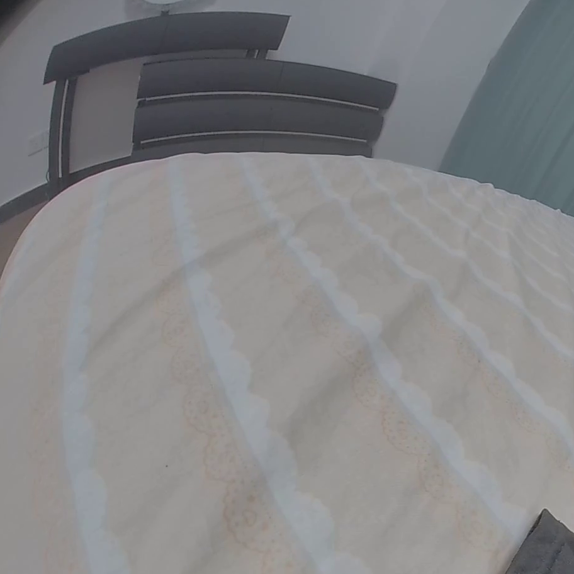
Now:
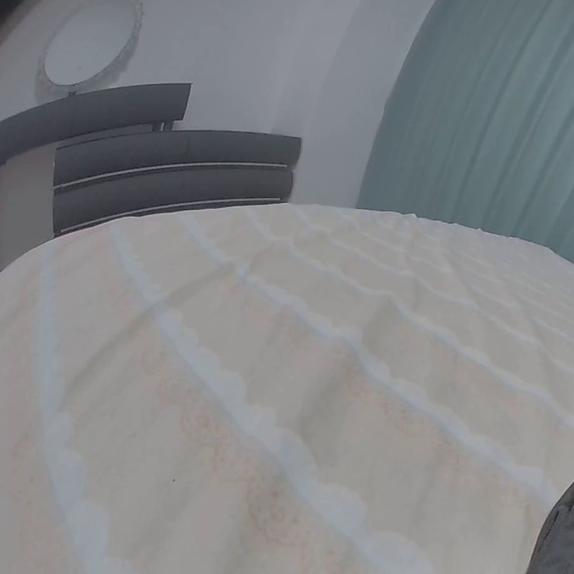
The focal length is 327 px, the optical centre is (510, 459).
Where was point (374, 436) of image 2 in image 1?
[362, 448]
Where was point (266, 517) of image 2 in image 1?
[239, 519]
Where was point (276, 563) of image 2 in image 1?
[239, 566]
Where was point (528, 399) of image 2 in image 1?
[542, 425]
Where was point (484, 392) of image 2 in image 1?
[496, 410]
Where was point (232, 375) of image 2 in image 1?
[241, 358]
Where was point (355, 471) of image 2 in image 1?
[333, 484]
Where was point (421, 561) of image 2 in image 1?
out of view
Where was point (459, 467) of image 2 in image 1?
[439, 496]
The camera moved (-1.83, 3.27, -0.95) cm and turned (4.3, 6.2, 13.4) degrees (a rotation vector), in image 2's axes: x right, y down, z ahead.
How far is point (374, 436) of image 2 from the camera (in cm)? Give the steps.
In image 1: (362, 448)
Lens distortion: too large to triangulate
Estimated depth ~ 14.1 cm
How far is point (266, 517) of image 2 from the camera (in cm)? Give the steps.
In image 1: (239, 519)
Lens distortion: too large to triangulate
Estimated depth ~ 9.3 cm
